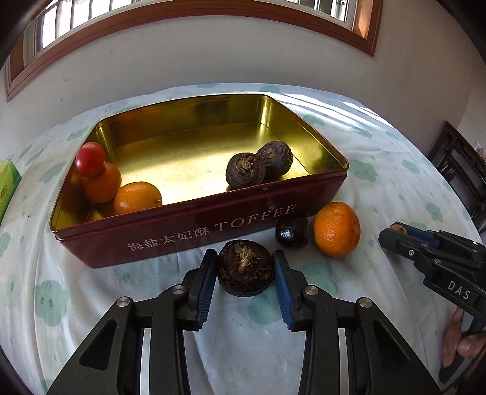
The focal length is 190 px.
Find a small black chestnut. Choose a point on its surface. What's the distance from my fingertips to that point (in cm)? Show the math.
Where the fingertips would meet: at (244, 254), depth ≈ 13.1 cm
Small black chestnut: at (291, 232), depth ≈ 12.7 cm
Ahead = object depth - fingertip depth = 12.7 - 13.1 = -0.4 cm
Right of the fingertips ≈ 3.3 cm
Down from the fingertips ≈ -1.6 cm
Distance = sqrt(ahead^2 + right^2 + down^2) = sqrt((-0.4)^2 + 3.3^2 + (-1.6)^2) = 3.7 cm
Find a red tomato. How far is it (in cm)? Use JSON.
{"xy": [90, 160], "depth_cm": 11.3}
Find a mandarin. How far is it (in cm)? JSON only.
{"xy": [336, 229], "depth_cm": 11.5}
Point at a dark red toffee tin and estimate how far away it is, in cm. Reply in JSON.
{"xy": [194, 231], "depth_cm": 11.5}
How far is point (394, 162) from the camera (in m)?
0.254
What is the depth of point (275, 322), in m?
0.102
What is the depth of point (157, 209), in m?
0.093
